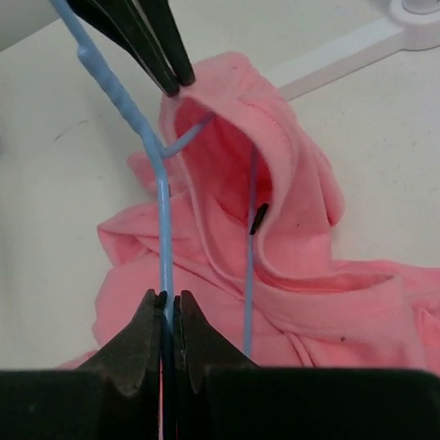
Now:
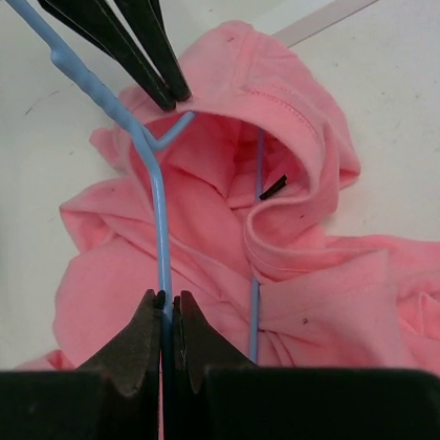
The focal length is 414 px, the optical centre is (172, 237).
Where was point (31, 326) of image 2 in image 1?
[61, 333]
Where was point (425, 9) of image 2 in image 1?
[420, 71]
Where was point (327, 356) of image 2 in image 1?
[343, 358]
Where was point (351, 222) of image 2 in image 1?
[357, 249]
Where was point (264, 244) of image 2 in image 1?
[286, 263]
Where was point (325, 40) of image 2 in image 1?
[333, 91]
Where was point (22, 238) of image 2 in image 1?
[52, 252]
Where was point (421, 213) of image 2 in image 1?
[418, 243]
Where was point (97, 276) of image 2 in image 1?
[137, 285]
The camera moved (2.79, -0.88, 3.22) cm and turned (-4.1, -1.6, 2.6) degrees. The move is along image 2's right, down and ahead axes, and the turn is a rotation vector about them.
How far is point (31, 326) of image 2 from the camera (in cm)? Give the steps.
Same point in image 1: (61, 333)
Lens distortion: small
With the camera's turn undone = (61, 333) rotated by (4.1, 1.6, -2.6) degrees = (78, 306)
Disparity in x = 78 - 31 = 47 px
Pixels from centre = 78 - 172 = -94 px
Depth = (focal length * move right - pixels from centre * move ahead) / disparity = (414 * 2.79 - (-94) * 3.22) / 47 = (1155.06 - (-302.68)) / 47 = 1457.74 / 47 = 31.0 cm
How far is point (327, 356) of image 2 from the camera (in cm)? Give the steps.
Same point in image 1: (343, 358)
Lens distortion: small
With the camera's turn undone = (343, 358) rotated by (4.1, 1.6, -2.6) degrees = (358, 320)
Disparity in y = 320 - 356 = -36 px
Pixels from centre = 320 - 237 = 83 px
Depth = (focal length * move down - pixels from centre * move ahead) / disparity = (414 * (-0.88) - 83 * 3.22) / (-36) = (-364.32 - 267.26) / (-36) = -631.58 / (-36) = 17.5 cm
